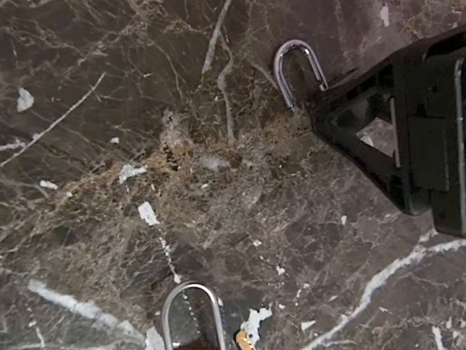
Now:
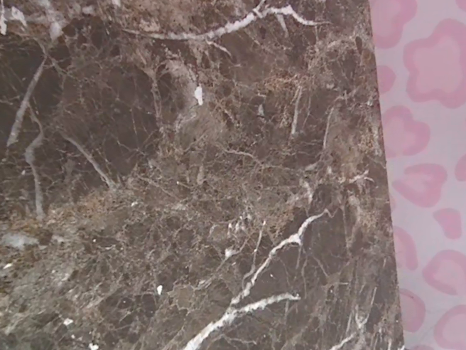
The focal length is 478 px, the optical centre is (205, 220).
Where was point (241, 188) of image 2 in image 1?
hidden
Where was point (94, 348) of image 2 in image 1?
[281, 271]
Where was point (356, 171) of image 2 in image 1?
out of view
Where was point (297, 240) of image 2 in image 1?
out of view
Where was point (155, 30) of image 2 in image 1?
out of view
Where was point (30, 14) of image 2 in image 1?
out of view
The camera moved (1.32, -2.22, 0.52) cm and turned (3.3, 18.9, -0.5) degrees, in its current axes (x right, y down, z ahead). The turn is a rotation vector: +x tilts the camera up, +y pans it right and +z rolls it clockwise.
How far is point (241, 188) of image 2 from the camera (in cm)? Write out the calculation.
In image 1: hidden, so can't triangulate
Depth by eye ≈ 34.2 cm
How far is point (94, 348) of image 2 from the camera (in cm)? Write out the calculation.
In image 1: (281, 271)
Lens distortion: small, but non-square pixels can throw off triangulation
Depth by eye ≈ 25.0 cm
